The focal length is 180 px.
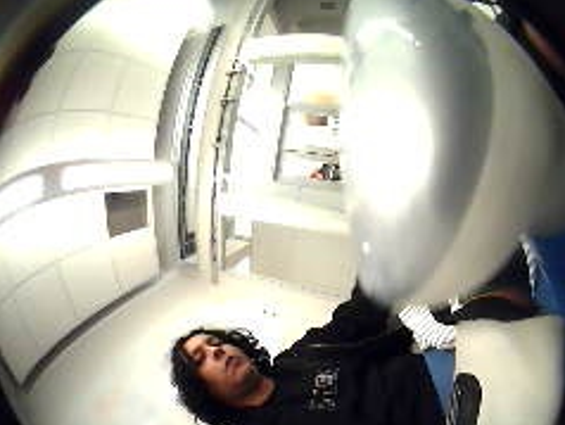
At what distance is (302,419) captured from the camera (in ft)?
0.66

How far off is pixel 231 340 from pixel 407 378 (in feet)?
1.64

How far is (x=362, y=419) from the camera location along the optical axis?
16.8cm

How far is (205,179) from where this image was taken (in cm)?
196.8

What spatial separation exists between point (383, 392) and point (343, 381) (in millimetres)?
98

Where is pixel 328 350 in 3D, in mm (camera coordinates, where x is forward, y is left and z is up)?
(359, -115, -345)

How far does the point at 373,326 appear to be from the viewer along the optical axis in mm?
391

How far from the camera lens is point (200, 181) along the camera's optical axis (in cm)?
199.6

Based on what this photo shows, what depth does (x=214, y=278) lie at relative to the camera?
2039 millimetres

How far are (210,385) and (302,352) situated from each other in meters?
0.27

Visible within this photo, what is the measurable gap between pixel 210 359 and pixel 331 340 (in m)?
0.34

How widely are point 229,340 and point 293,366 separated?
21.6 centimetres

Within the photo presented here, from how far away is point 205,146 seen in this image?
6.342 feet

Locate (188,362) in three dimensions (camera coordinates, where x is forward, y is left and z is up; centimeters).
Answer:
(32.5, 25.5, -35.5)

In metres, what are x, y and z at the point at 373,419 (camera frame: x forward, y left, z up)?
(0.159, -0.168, -0.372)

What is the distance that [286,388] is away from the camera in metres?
0.30

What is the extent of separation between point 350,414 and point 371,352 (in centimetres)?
17.7

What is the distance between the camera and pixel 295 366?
0.36 metres
